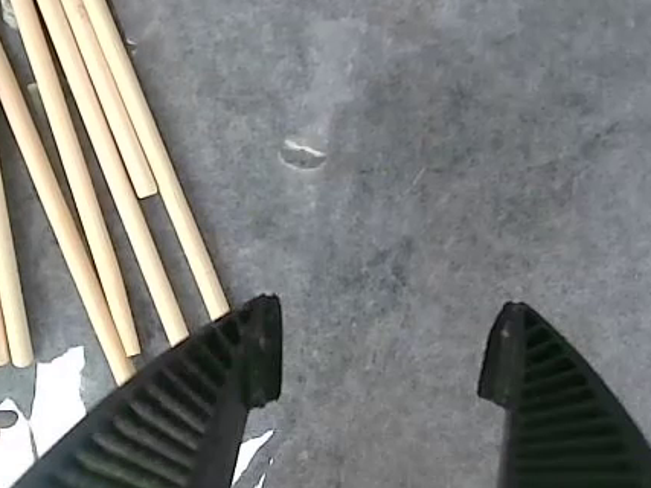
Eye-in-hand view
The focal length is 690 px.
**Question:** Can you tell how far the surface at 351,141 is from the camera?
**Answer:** 19.1 cm.

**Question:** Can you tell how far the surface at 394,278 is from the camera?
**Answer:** 19.4 cm.

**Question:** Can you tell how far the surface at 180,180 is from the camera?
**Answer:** 19.2 cm.

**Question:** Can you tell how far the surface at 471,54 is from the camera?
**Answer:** 18.8 cm.

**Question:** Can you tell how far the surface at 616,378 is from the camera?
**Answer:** 19.8 cm.

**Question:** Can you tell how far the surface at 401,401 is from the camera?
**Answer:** 19.8 cm.

